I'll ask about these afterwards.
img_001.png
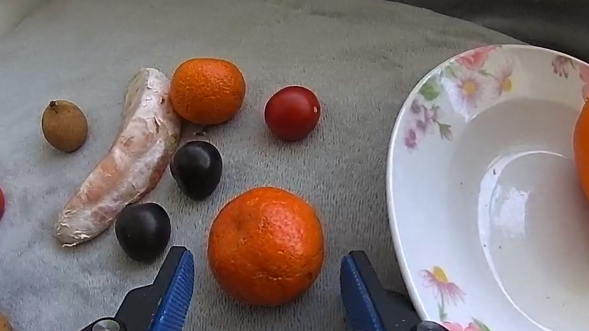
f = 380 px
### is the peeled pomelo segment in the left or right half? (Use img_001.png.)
left

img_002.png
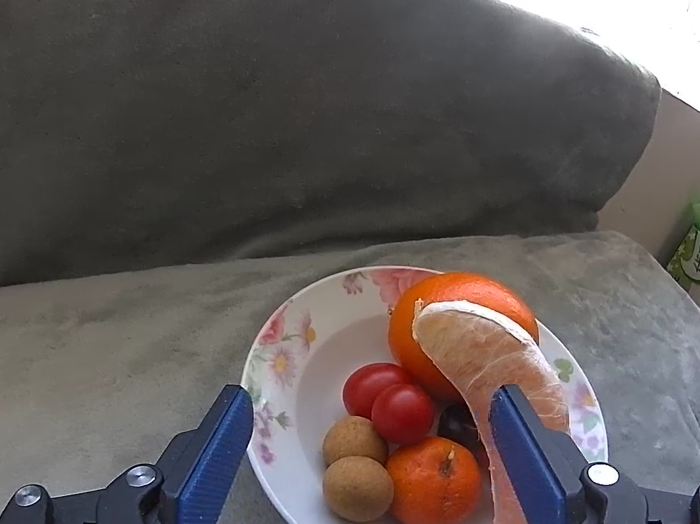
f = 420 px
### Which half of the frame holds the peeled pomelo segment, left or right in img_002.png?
right

